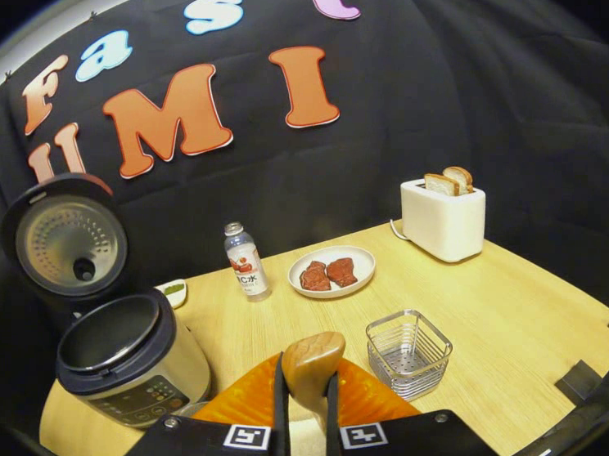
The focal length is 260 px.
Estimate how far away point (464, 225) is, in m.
0.460
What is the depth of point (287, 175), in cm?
72.5
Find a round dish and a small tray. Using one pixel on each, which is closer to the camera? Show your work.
Round dish: pixel (334, 252), depth: about 66.4 cm
Small tray: pixel (410, 349), depth: about 31.4 cm
Comparison: 31.4 < 66.4
Answer: small tray
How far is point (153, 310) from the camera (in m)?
0.319
